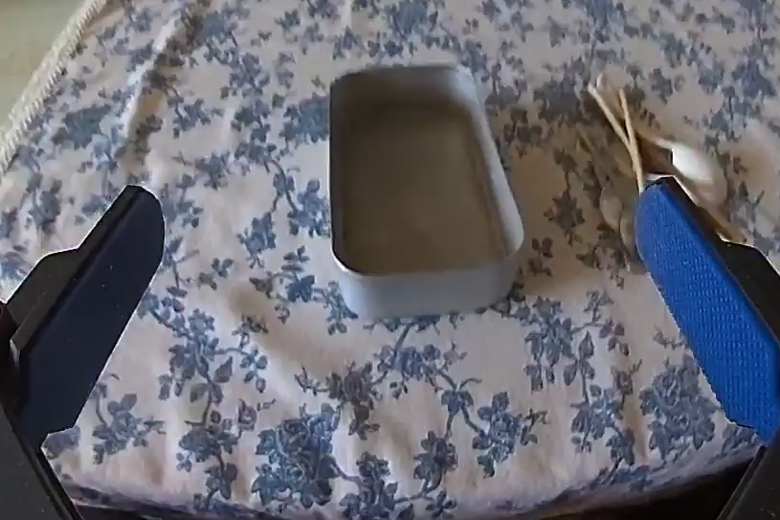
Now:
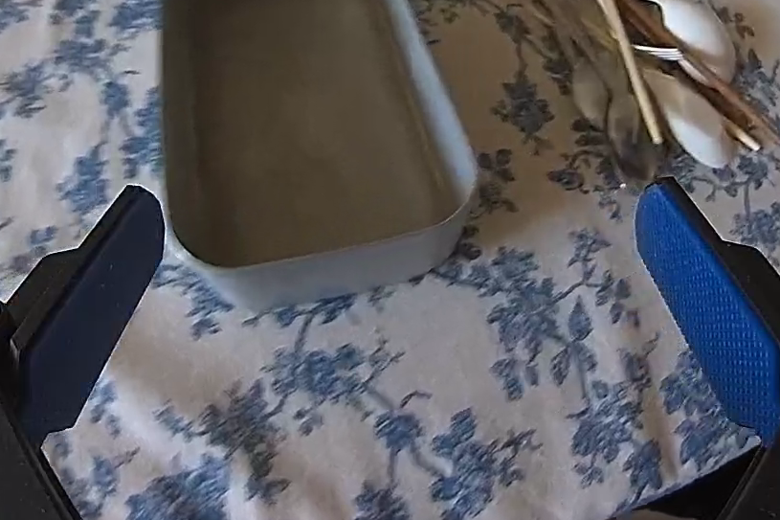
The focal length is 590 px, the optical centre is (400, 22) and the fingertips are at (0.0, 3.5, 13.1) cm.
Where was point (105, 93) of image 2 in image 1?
[275, 180]
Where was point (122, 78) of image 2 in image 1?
[288, 171]
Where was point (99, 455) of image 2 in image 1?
[245, 403]
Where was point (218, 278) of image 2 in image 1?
[349, 291]
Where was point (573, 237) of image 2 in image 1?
[589, 295]
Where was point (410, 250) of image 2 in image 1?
[477, 283]
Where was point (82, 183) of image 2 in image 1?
[256, 234]
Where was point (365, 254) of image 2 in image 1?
[445, 278]
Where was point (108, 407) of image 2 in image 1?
[259, 372]
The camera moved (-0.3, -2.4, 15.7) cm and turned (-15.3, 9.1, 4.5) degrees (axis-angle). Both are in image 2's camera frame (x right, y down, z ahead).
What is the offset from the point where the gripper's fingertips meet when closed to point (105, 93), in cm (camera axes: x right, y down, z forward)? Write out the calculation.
Same point in image 1: (275, 180)
Lens distortion: too large to triangulate
Estimated depth: about 30.2 cm
Right of the camera: about -16.7 cm
Down from the camera: about 4.0 cm
Offset = (right, down, depth) - fingertips = (-16.7, 4.0, 30.2) - (0.0, 3.5, 13.1) = (-16.7, 0.5, 17.1) cm
Would the fingertips close on that exact spot? no
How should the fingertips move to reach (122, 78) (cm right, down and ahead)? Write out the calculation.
Same point in image 1: (288, 171)
Lens distortion: too large to triangulate
Estimated depth: about 30.9 cm
Right of the camera: about -15.9 cm
Down from the camera: about 3.2 cm
Offset = (right, down, depth) - fingertips = (-15.9, 3.2, 30.9) - (0.0, 3.5, 13.1) = (-15.9, -0.3, 17.8) cm
Would the fingertips close on that exact spot? no
